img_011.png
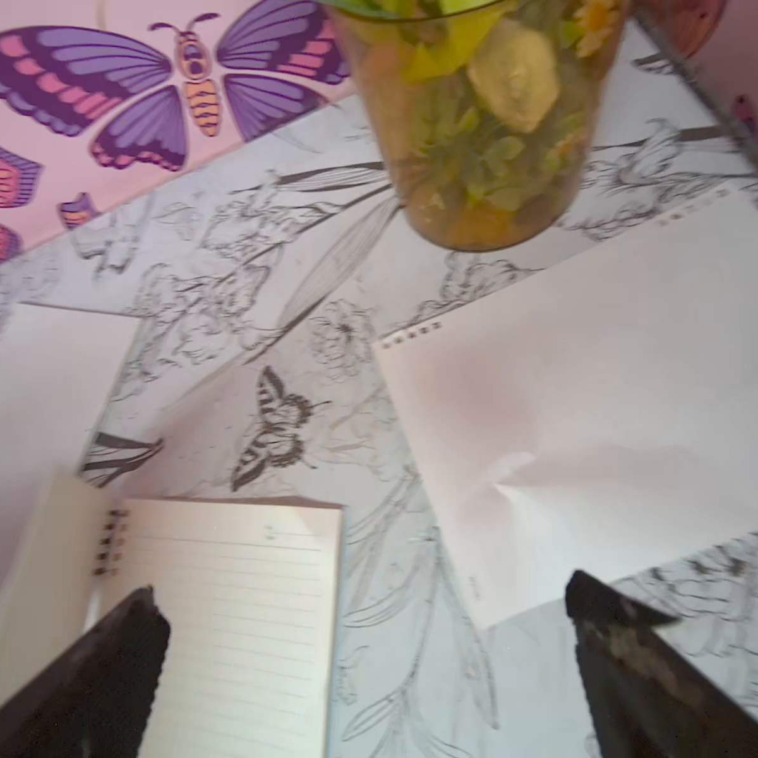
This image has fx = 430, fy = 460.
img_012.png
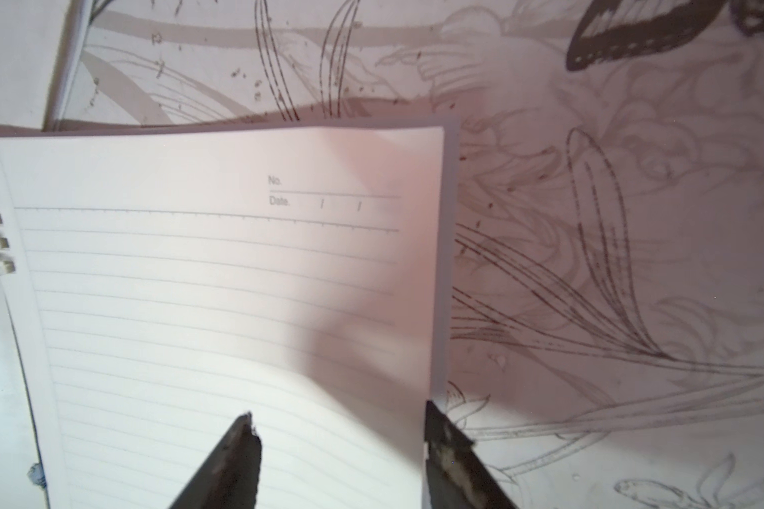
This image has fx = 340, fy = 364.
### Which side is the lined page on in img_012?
Left

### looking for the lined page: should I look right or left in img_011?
Left

